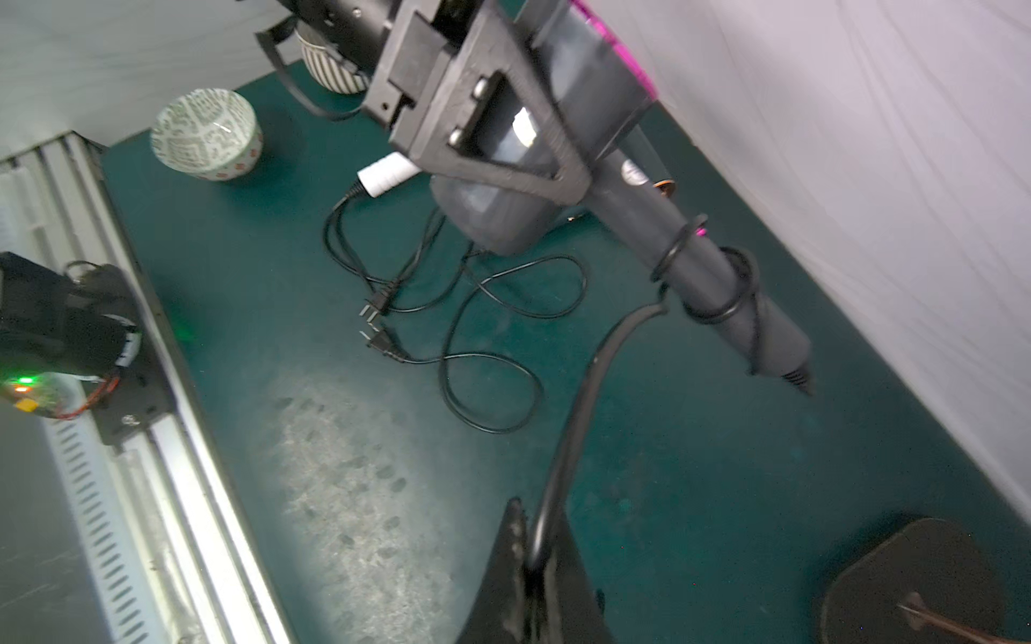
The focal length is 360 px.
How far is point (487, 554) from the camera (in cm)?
39.0
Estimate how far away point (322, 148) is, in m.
0.528
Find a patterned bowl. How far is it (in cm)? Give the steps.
Pixel: (205, 132)
Endpoints: (158, 115), (261, 149)
Span in pixels = √((261 - 158)² + (149 - 115)²) = 108 px
Actual span ≈ 13.4 cm
Depth = focal length · actual span / span in pixels = 360 · 13.4 / 108 = 44.7 cm
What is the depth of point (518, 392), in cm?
44.0
